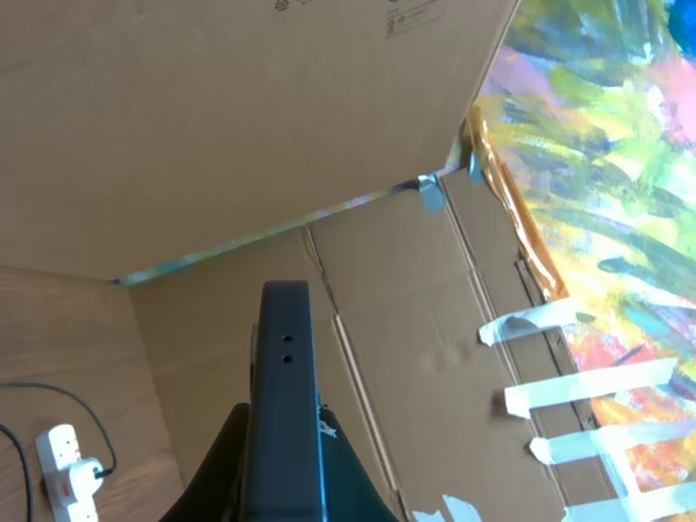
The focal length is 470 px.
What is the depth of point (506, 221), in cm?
100.6
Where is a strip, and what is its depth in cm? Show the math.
Location: (585, 384)
Endpoints: (506, 405), (673, 368)
Apparent span = sqrt((673 - 506)**2 + (405 - 368)**2) = 171 px
True span ~ 33.6 cm
Depth = focal length * true span / apparent span = 470 * 33.6 / 171 = 92.4 cm
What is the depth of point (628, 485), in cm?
91.8
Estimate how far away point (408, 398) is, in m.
0.981
